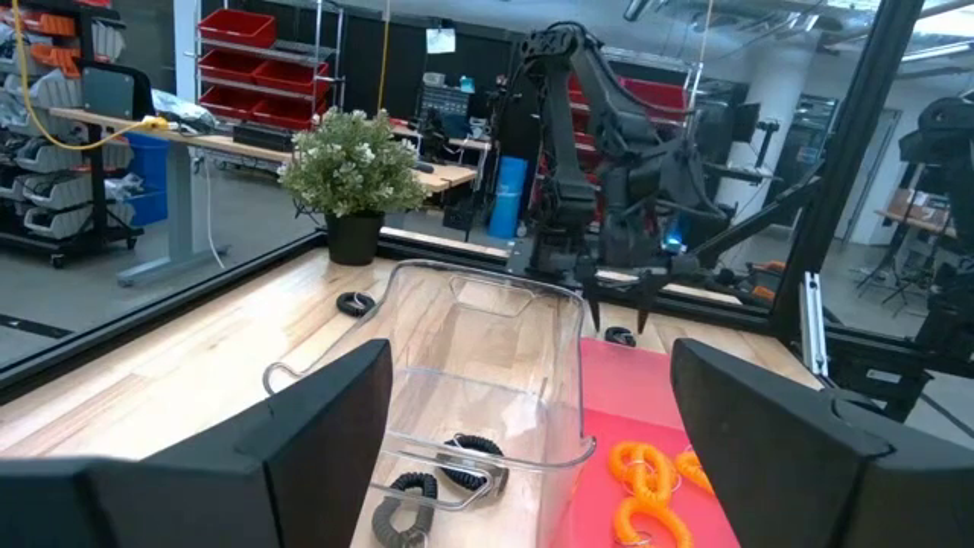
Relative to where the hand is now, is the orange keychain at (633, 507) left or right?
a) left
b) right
b
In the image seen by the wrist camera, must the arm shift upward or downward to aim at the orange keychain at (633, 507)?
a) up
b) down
b
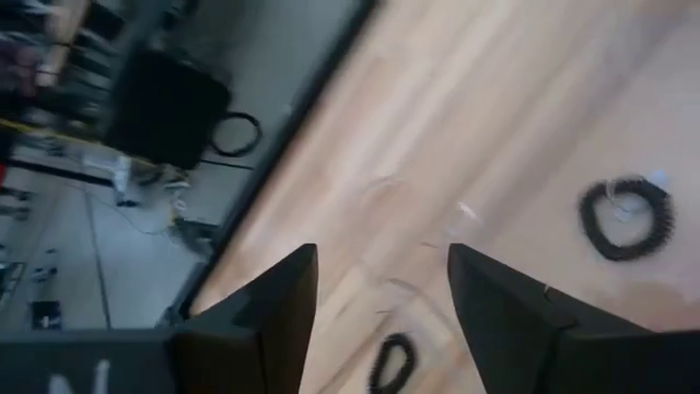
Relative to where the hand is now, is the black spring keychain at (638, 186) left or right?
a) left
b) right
b
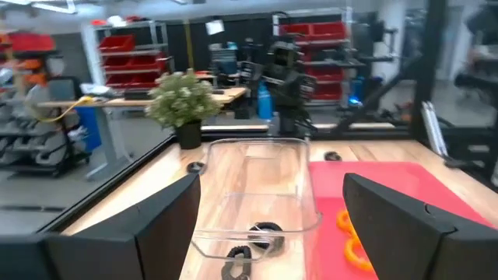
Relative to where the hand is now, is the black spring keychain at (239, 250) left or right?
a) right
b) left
b
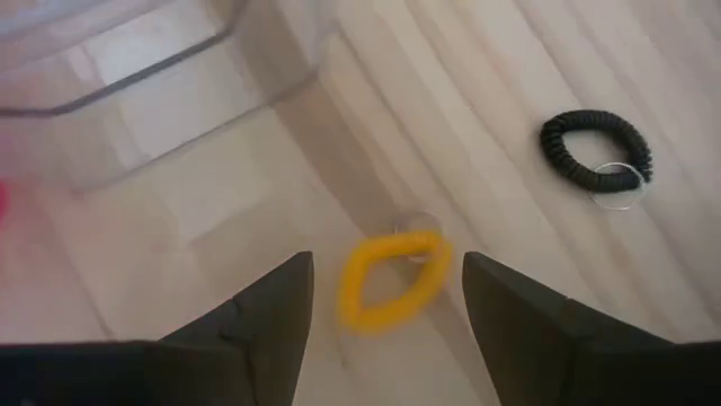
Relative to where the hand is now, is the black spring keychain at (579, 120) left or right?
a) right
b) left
a
